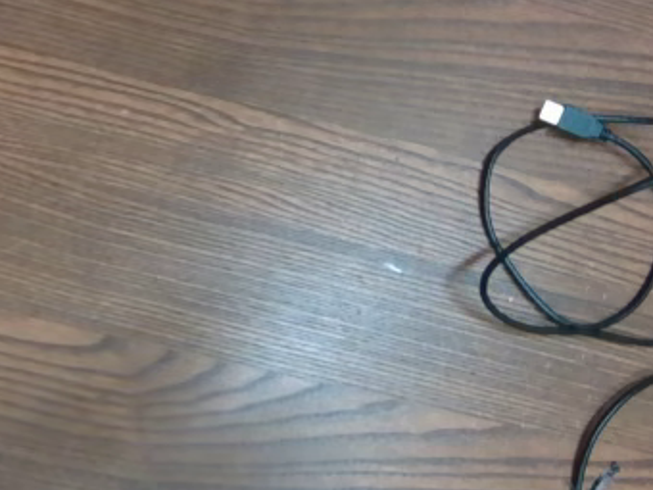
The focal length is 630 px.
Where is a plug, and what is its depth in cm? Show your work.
Position in the image: (573, 120)
Opposite edges: (542, 106), (602, 136)
Apparent size = sqrt((602 - 542)^2 + (136 - 106)^2) = 67 px
Real size: about 4.4 cm
Distance = focal length * real size / apparent size = 630 * 4.4 / 67 = 41.4 cm
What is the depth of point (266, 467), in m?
0.377
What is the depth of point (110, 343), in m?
0.376
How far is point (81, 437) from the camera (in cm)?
36.9
